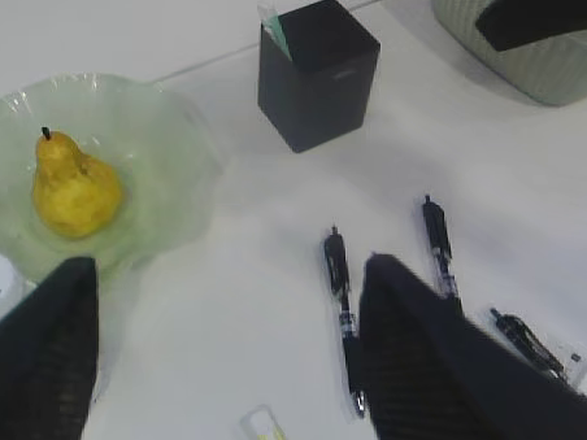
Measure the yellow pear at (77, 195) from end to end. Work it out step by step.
Actual span ≈ 7.1 cm
Endpoints: (36, 165), (111, 219)
Span in the image = √((111 - 36)² + (219 - 165)²) = 92 px
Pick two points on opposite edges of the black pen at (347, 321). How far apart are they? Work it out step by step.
Actual span ≈ 13.5 cm
Endpoints: (331, 233), (364, 414)
Span in the image = √((364 - 331)² + (414 - 233)²) = 184 px
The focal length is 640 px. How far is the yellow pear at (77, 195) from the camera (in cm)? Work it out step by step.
Depth = focal length × actual span / span in the image = 640 × 7.1 / 92 = 49.4 cm
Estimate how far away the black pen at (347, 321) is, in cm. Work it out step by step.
Depth = focal length × actual span / span in the image = 640 × 13.5 / 184 = 47.0 cm
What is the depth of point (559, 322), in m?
0.471
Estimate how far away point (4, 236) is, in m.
0.519
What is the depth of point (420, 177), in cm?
55.7
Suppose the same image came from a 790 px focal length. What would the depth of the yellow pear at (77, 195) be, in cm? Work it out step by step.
Depth = focal length × actual span / span in the image = 790 × 7.1 / 92 = 61.0 cm
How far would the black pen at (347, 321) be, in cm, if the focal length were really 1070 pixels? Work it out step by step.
Depth = focal length × actual span / span in the image = 1070 × 13.5 / 184 = 78.5 cm
